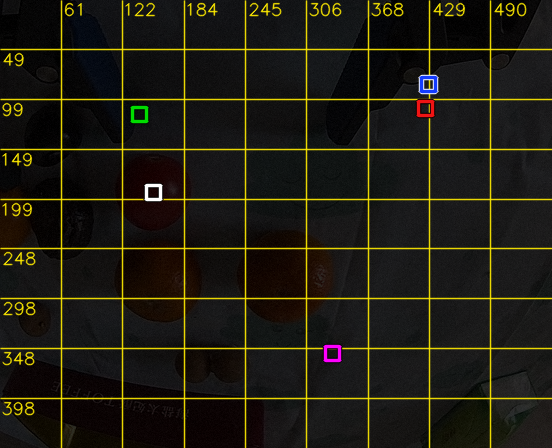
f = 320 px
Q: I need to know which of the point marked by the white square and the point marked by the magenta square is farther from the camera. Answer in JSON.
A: {"estimate": "point marked by the magenta square"}
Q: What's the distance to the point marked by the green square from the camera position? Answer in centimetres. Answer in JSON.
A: {"estimate_cm": 11.6}
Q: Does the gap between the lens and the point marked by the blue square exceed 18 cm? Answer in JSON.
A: {"estimate": false}
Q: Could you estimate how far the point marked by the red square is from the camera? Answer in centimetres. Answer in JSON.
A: {"estimate_cm": 12.2}
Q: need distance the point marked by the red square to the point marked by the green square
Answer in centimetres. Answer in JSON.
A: {"estimate_cm": 12.1}
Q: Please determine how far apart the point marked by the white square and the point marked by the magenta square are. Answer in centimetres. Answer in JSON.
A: {"estimate_cm": 15.7}
